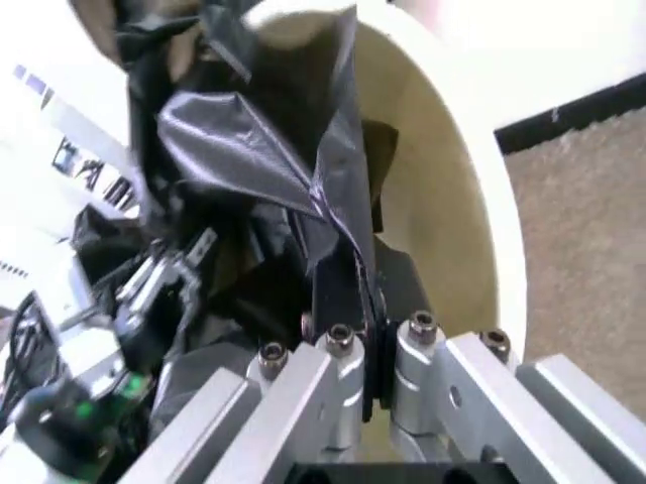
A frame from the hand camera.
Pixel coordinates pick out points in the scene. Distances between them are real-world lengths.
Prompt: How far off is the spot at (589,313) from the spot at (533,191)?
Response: That's roughly 17.6 centimeters.

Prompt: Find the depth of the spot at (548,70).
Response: The spot at (548,70) sits about 49.2 centimeters away.

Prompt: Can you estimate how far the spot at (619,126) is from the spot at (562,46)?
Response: Around 15.7 centimeters.

